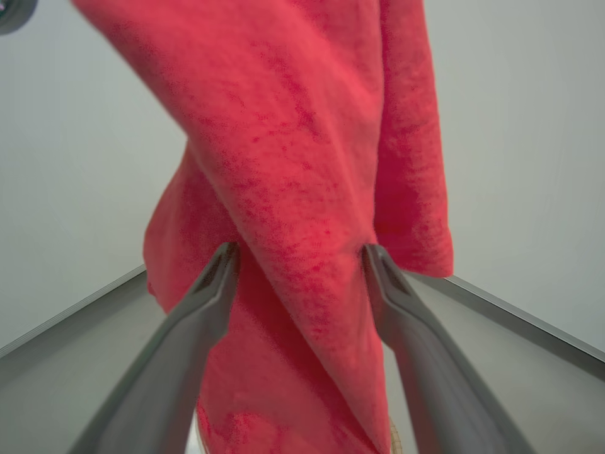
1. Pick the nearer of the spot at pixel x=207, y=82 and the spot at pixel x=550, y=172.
The spot at pixel x=207, y=82 sits closer.
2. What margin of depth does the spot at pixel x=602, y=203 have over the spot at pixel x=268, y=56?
Approximately 14.1 inches.
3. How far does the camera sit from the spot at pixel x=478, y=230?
Approximately 22.2 inches.
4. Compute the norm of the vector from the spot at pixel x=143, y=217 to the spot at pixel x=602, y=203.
Close to 28.7 inches.
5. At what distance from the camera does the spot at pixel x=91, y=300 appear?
About 21.6 inches.
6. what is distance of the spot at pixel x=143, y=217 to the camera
22.0 inches from the camera.
